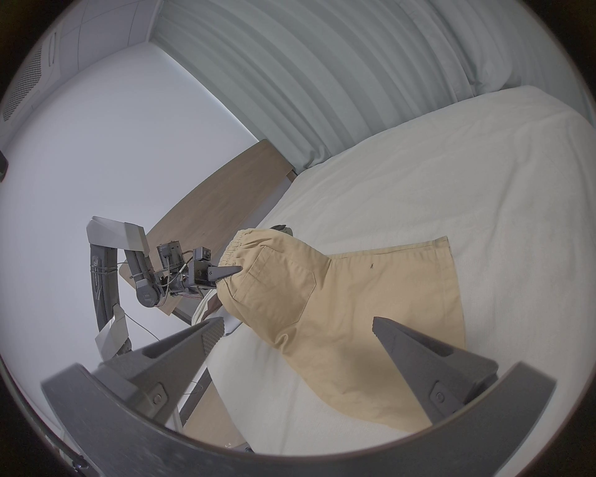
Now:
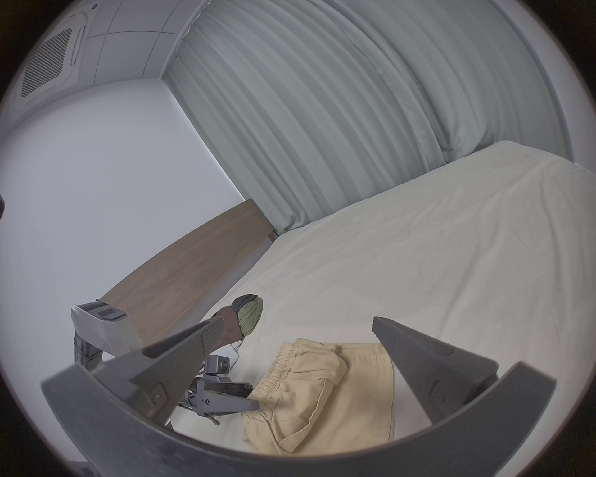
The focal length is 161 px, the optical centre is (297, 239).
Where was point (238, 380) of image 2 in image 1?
hidden
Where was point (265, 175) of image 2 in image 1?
[279, 111]
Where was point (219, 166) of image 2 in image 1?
[227, 110]
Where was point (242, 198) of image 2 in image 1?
[256, 140]
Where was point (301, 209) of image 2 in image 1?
[320, 144]
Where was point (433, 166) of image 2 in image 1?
[461, 97]
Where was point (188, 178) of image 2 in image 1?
[197, 126]
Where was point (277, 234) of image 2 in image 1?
[295, 173]
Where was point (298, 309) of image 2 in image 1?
[333, 227]
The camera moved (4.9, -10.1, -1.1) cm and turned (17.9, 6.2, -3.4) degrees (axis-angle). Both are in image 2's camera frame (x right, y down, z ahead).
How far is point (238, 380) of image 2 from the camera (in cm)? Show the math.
Match in image 1: hidden, so can't triangulate
Depth ~ 33.7 cm
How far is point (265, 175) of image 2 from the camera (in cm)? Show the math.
Match in image 1: (279, 111)
Lens distortion: too large to triangulate
Depth ~ 131.0 cm
